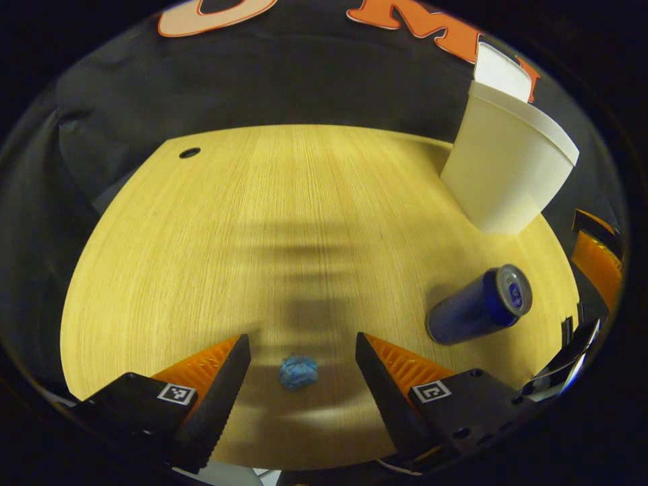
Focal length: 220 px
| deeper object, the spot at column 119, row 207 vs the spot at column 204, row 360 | The spot at column 119, row 207. |
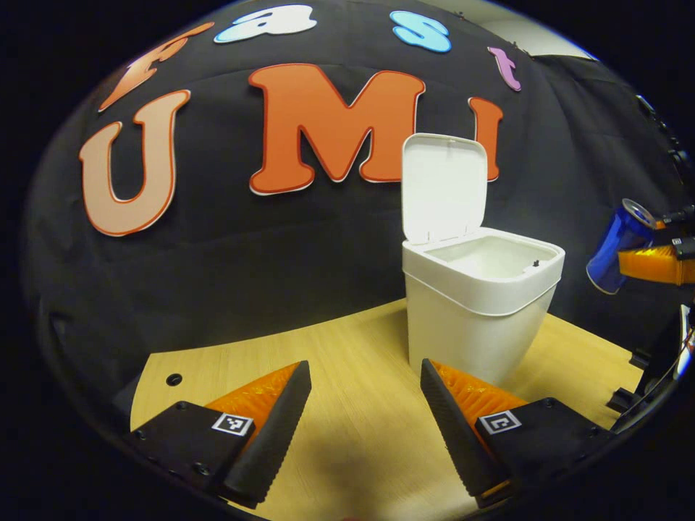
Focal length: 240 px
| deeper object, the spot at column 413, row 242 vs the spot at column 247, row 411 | The spot at column 413, row 242. |
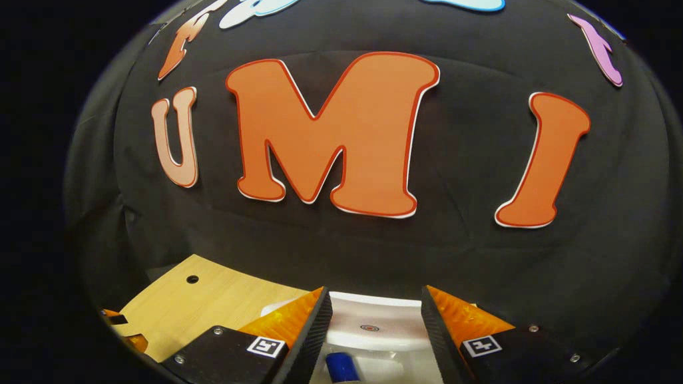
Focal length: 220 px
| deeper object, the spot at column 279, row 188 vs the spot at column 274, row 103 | The spot at column 279, row 188. |
